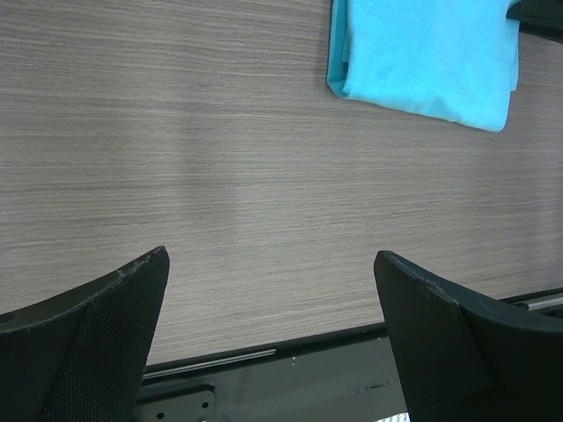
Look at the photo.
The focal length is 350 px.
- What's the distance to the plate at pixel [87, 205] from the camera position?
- There isn't a plate in this view.
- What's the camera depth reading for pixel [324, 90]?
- 33.6 cm
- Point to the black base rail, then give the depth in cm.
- [264, 378], 35.1 cm
